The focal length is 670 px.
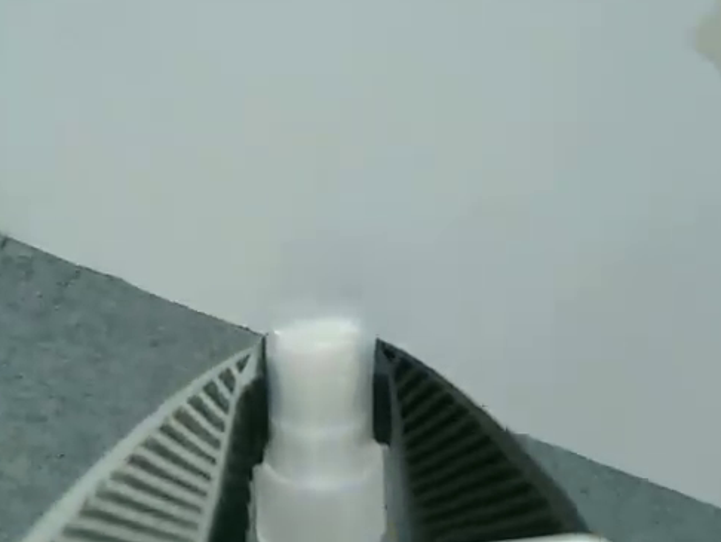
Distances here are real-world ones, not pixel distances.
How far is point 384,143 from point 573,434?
33.4cm

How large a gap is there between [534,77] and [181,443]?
0.422 metres

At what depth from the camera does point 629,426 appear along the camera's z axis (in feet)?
2.036

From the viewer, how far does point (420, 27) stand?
1.461 feet

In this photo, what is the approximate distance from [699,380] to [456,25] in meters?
0.385

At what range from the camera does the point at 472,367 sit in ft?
1.974

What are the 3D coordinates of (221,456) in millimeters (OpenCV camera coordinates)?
(-20, 27, 97)

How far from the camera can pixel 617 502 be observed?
55.7 centimetres

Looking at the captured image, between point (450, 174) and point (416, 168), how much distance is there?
0.026 meters

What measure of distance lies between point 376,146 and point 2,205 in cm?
30.5

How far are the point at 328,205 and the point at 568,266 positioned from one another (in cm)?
20.2

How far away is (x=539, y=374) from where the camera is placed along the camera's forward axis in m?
0.603

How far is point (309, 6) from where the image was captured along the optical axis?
44.5 centimetres

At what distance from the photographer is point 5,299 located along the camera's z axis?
466mm

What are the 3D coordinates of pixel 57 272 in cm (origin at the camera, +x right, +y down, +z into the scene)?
(-22.8, 0.1, 50.6)

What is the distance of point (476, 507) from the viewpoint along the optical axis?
8.9cm

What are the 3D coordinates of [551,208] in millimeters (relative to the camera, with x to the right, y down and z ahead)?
(148, -48, 519)

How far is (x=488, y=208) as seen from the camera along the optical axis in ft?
1.717
